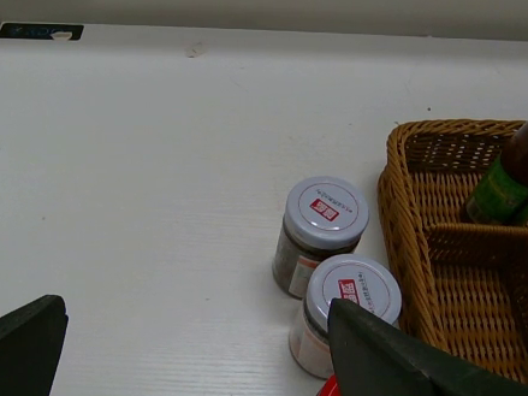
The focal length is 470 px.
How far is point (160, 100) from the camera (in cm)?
55.2
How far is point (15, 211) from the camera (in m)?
0.47
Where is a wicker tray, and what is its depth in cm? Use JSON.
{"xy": [506, 297], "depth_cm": 40.5}
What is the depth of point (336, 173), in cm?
49.2
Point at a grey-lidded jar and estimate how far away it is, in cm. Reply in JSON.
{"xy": [325, 220], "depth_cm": 34.1}
